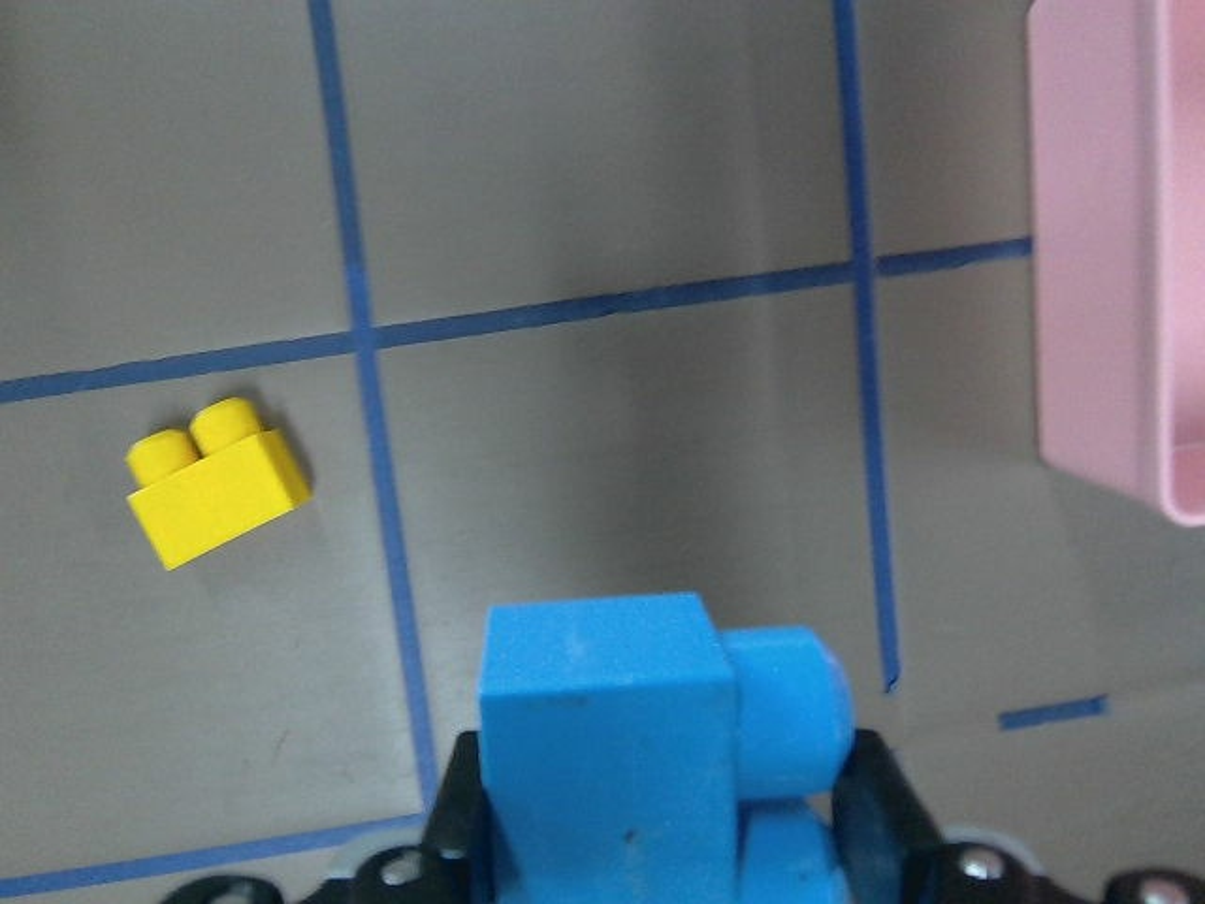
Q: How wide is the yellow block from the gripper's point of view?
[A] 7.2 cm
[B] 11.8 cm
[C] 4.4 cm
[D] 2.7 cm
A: [A]
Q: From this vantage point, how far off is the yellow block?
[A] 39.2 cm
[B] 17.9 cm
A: [A]
